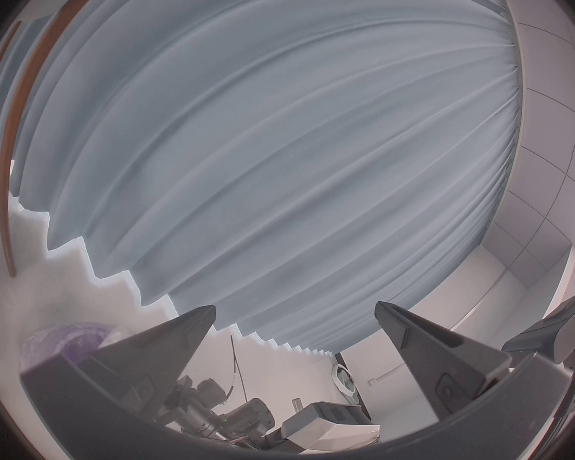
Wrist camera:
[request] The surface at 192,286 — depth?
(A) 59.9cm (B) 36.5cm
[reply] (A) 59.9cm
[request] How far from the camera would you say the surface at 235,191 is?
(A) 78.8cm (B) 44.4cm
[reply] (B) 44.4cm
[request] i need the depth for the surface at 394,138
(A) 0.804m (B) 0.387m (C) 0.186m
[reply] (B) 0.387m
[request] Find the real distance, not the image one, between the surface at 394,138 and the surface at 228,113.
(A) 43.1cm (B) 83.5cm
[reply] (A) 43.1cm
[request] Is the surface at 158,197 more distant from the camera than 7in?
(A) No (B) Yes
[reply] (B) Yes
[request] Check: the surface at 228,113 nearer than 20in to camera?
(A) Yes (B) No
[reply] (A) Yes
